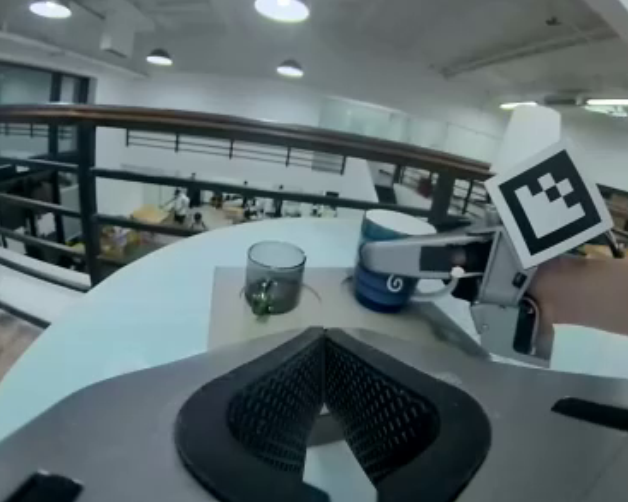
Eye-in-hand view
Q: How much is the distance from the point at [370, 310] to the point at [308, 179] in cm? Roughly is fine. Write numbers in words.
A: Six hundred two centimetres.
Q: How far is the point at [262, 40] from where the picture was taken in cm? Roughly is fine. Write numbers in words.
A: Four hundred twenty-five centimetres.
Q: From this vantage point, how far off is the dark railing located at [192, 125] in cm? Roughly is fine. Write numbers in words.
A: Seventy centimetres.
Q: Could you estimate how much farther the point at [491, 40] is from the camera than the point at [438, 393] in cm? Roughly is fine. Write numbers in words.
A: Three hundred eleven centimetres.
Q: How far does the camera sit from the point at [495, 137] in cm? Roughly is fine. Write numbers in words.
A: Six hundred ten centimetres.
